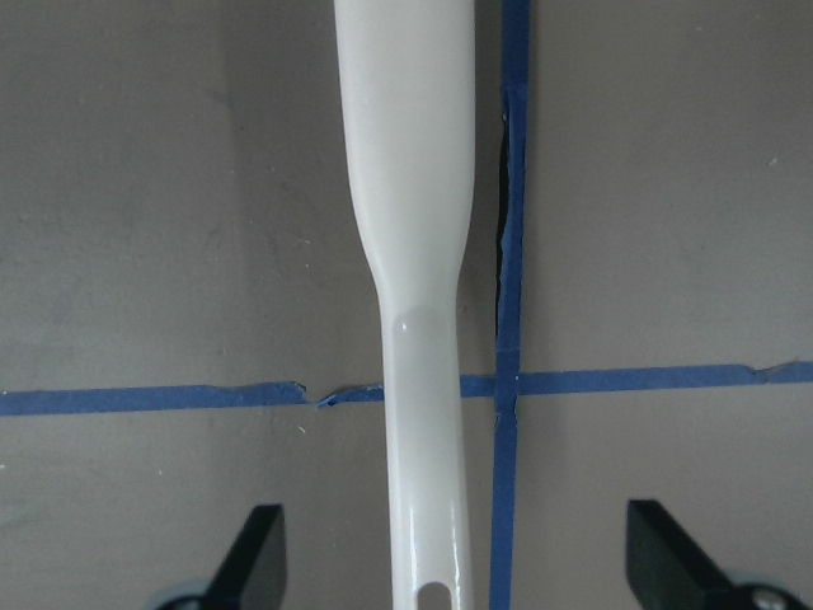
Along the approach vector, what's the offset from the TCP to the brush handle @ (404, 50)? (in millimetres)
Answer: 13 mm
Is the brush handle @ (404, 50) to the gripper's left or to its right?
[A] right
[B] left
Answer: B
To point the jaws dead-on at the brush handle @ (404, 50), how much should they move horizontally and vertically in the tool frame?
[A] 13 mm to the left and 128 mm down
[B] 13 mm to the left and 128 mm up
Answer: B
